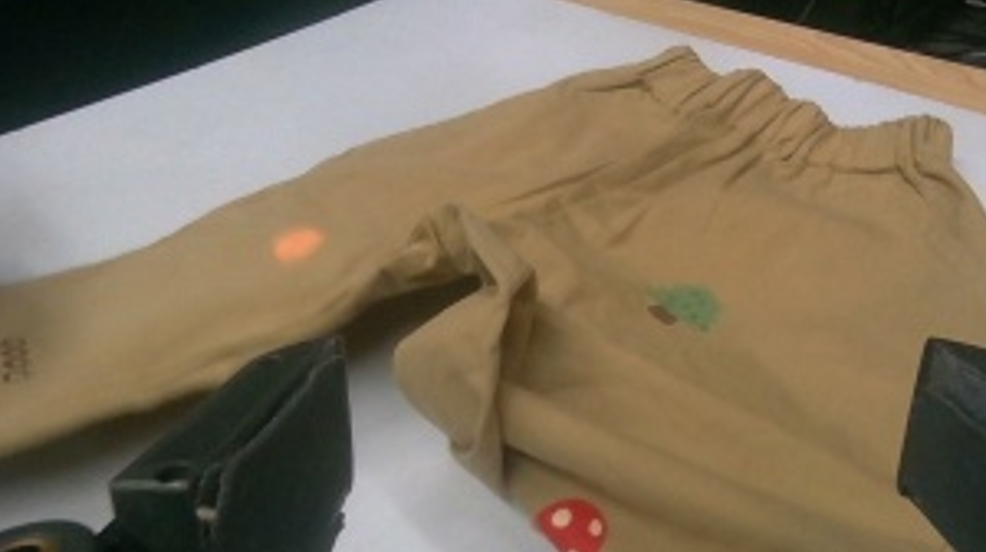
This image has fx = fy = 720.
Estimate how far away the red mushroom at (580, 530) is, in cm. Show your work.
Real span ≈ 1.8 cm
Edges: (552, 503), (599, 549)
Span in pixels = √((599 - 552)² + (549 - 503)²) = 66 px
Distance = focal length · real span / span in pixels = 720 · 1.8 / 66 = 19.6 cm
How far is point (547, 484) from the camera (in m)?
0.203
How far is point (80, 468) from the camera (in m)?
0.259
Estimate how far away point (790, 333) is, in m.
0.263
